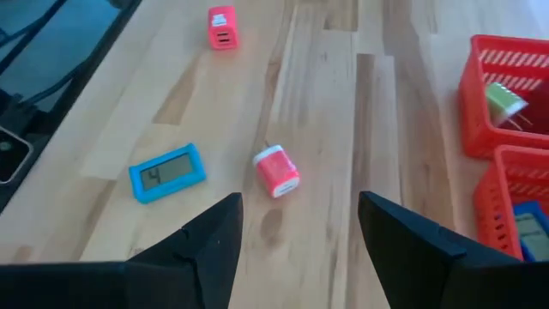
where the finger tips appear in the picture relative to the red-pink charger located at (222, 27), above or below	Below.
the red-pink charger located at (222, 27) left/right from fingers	8 cm to the left.
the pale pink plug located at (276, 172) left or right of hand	Left.
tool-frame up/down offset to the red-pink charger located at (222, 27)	8 cm up.
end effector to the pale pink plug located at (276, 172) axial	12 cm.
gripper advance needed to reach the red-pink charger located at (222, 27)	26 cm.
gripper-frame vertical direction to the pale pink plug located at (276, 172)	Down.
